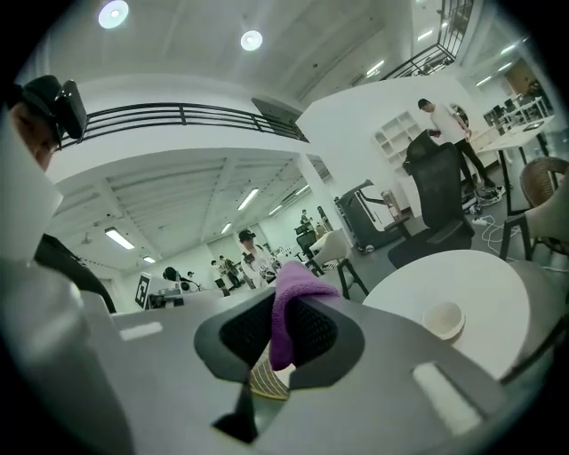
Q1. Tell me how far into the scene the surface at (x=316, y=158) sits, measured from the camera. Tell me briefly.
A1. Depth: 11.4 feet.

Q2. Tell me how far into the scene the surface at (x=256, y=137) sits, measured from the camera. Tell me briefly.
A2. Depth: 6.8 feet.

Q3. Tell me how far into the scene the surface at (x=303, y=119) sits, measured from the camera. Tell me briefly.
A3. Depth: 10.8 feet.

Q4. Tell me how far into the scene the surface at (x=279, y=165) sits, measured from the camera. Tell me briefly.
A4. Depth: 11.4 feet.

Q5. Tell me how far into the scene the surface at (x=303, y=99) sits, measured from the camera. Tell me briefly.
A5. Depth: 15.9 feet.

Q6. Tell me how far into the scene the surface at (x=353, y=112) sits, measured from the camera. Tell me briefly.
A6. Depth: 7.9 feet.

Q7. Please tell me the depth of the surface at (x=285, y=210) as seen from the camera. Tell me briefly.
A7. 18.3 feet from the camera.

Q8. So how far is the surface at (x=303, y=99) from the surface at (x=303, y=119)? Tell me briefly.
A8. 10.2 feet or so.

